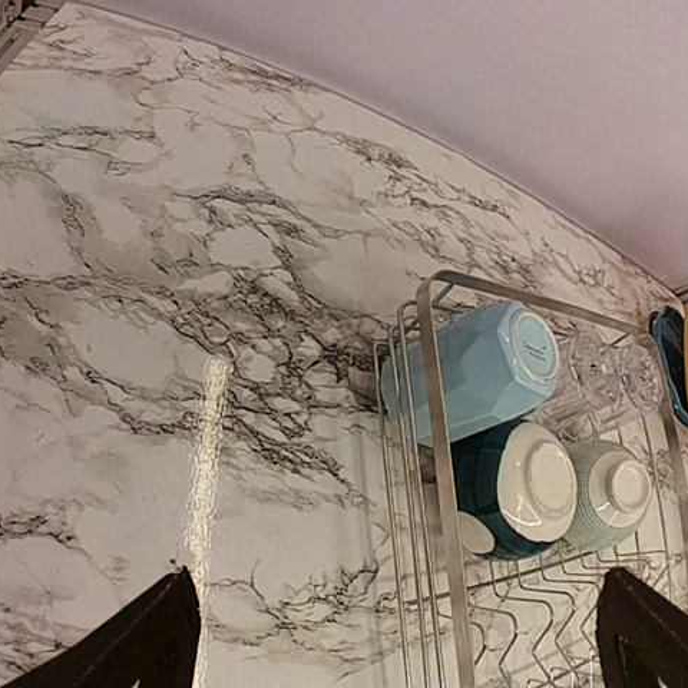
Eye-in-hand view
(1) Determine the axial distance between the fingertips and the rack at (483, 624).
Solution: Approximately 16.8 cm.
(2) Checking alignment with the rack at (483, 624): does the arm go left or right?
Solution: Pretty sure it's right.
